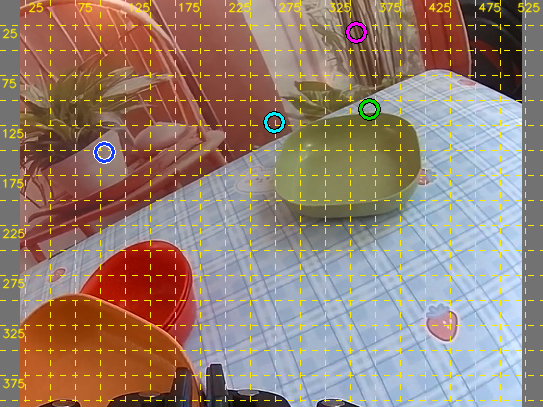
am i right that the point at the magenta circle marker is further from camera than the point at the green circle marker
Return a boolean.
true

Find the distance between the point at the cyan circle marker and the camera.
about 680 mm

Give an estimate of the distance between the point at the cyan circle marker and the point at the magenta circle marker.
about 222 mm

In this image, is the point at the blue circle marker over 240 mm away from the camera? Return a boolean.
true

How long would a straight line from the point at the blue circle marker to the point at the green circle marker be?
about 409 mm

